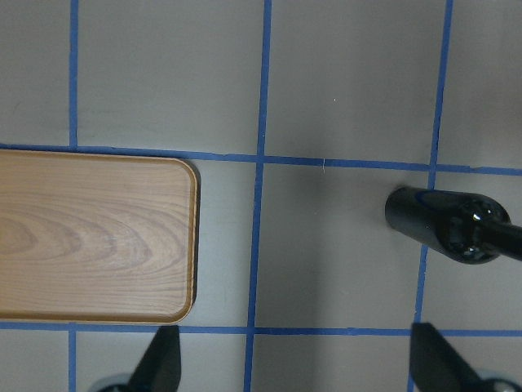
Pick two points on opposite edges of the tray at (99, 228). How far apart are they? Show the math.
Physical size: about 22.5 cm
Edges: (94, 321), (99, 155)
Size in the image = sqrt((99 - 94)^2 + (321 - 155)^2) = 166 px
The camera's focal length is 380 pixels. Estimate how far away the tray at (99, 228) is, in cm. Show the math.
Depth = focal length * physical size / size in the image = 380 * 22.5 / 166 = 51.5 cm
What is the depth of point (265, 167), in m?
0.511
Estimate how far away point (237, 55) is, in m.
0.493
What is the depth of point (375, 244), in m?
0.534
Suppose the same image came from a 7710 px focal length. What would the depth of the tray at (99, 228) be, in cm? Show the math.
Depth = focal length * physical size / size in the image = 7710 * 22.5 / 166 = 1045.0 cm
